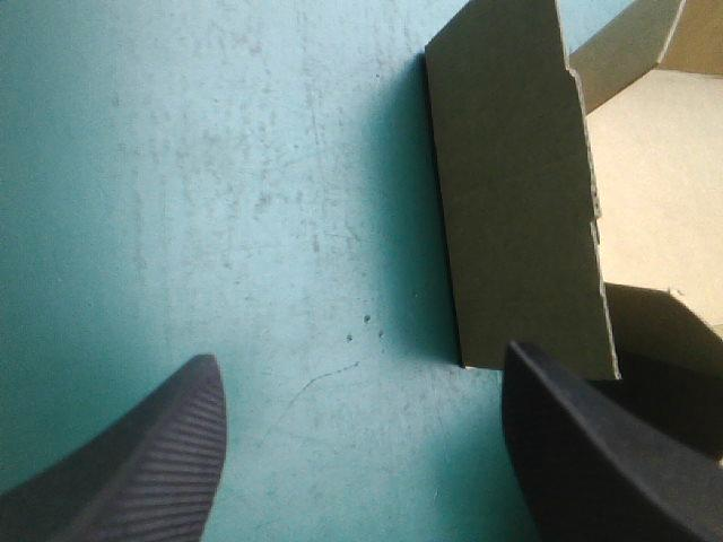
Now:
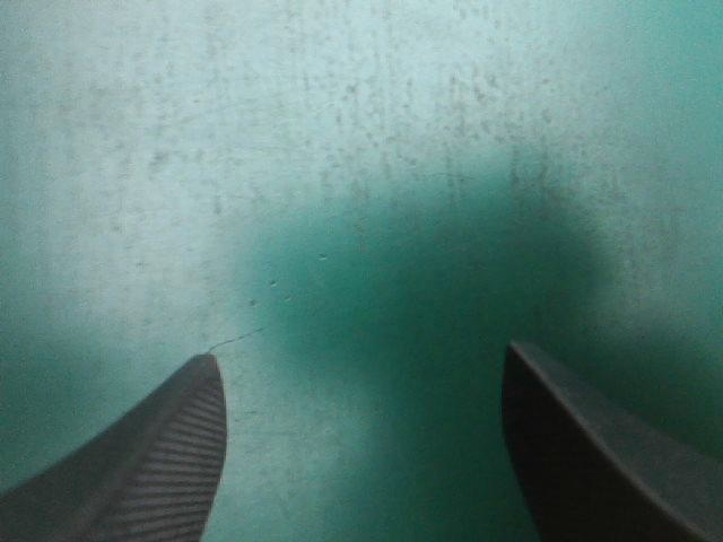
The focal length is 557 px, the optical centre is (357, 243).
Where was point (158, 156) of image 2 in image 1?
[263, 198]
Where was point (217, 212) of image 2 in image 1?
[316, 250]
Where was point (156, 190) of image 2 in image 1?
[261, 229]
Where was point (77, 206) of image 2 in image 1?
[192, 244]
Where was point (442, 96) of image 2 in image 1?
hidden
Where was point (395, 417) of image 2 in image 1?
[490, 457]
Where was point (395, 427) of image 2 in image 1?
[490, 468]
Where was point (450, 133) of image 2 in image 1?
hidden
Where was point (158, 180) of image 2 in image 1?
[263, 220]
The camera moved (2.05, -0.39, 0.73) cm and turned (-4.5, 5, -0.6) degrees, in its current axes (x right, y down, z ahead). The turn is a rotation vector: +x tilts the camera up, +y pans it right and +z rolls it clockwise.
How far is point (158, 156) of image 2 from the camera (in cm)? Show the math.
In image 1: (263, 198)
Lens distortion: small
Corrected for the turn = (263, 198) rotated by (4.5, -5, 0.6) degrees = (212, 151)
Shift in x = 212 - 158 = 54 px
Pixels from centre = 212 - 357 = -145 px
Depth = (focal length × move right - pixels from centre × move ahead) / shift = (557 × 2.05 - (-145) × 0.73) / 54 = (1141.85 - (-105.85)) / 54 = 1247.7 / 54 = 23.1 cm
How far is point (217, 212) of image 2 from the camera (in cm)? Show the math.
In image 1: (316, 250)
Lens distortion: small
Corrected for the turn = (316, 250) rotated by (4.5, -5, 0.6) degrees = (267, 205)
Shift in x = 267 - 217 = 50 px
Pixels from centre = 267 - 357 = -90 px
Depth = (focal length × move right - pixels from centre × move ahead) / shift = (557 × 2.05 - (-90) × 0.73) / 50 = (1141.85 - (-65.7)) / 50 = 1207.55 / 50 = 24.2 cm
